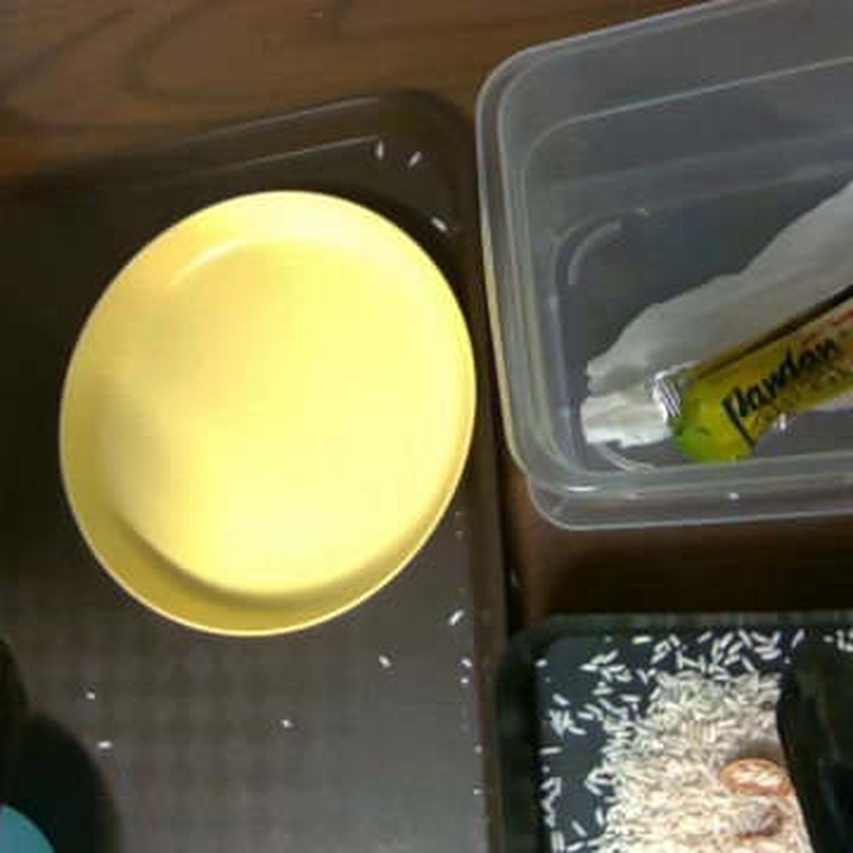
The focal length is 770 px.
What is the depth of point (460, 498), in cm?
30.2
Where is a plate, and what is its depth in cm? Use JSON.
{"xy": [268, 399], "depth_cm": 33.3}
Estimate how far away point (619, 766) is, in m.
0.27
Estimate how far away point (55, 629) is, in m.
0.34
